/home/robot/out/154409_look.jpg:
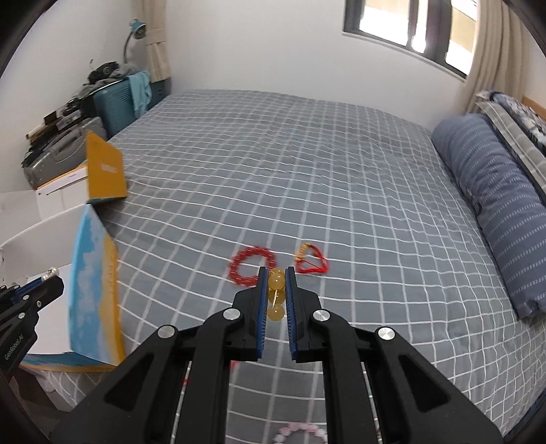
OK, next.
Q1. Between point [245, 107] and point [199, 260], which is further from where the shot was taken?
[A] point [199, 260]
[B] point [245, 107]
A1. [B]

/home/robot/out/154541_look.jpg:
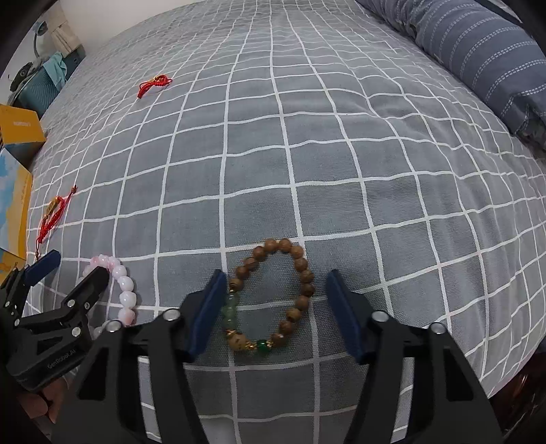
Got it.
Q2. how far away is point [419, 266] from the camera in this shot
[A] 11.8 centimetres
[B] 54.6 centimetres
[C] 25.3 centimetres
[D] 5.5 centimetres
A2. [A]

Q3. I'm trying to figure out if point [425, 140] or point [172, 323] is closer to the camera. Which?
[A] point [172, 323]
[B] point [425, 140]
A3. [A]

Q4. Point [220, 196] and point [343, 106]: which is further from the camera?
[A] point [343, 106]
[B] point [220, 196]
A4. [A]

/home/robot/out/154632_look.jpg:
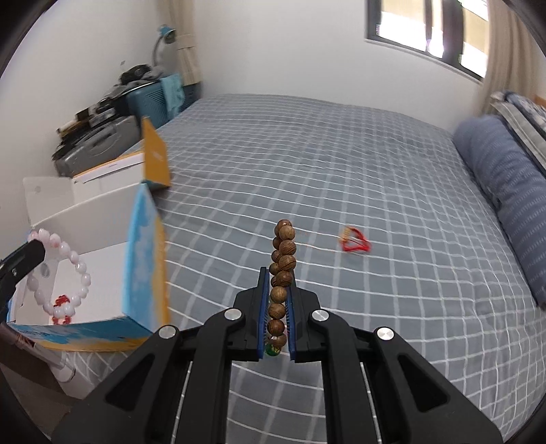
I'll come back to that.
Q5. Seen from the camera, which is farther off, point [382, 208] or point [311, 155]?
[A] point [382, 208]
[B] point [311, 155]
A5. [B]

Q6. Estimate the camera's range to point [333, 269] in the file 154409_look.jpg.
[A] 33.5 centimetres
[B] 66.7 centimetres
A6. [A]

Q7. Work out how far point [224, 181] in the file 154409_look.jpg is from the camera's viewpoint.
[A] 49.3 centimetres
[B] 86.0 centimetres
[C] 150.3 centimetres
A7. [A]

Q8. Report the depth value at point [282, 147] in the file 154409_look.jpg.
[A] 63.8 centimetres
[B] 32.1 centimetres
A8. [A]

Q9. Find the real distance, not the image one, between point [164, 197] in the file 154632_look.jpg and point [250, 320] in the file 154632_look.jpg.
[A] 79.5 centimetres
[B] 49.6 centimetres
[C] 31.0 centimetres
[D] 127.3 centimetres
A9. [B]

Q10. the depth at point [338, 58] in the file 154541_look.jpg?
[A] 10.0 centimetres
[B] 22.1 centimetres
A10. [B]

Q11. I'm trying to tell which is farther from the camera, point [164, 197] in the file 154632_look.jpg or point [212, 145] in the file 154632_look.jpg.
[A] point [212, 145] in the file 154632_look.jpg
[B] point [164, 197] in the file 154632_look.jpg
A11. [A]

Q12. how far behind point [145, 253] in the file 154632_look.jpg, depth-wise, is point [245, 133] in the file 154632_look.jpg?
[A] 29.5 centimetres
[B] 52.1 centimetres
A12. [B]

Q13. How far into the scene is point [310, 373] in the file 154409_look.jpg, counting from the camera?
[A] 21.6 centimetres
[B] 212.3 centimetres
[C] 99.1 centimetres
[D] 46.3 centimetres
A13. [A]

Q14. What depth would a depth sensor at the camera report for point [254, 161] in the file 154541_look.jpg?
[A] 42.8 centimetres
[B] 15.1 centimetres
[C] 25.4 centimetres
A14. [B]

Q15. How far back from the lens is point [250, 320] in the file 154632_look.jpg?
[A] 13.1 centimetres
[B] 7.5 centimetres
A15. [B]

